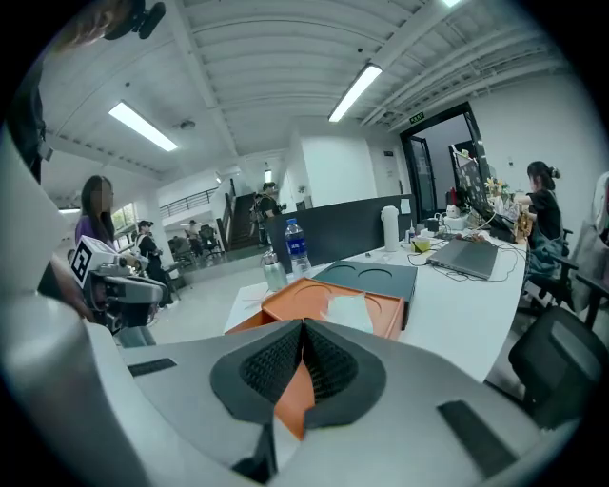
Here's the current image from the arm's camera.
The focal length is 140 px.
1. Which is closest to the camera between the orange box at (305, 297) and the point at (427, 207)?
The orange box at (305, 297).
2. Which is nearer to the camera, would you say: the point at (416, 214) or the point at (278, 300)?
The point at (278, 300).
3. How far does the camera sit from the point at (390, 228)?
About 595 mm.
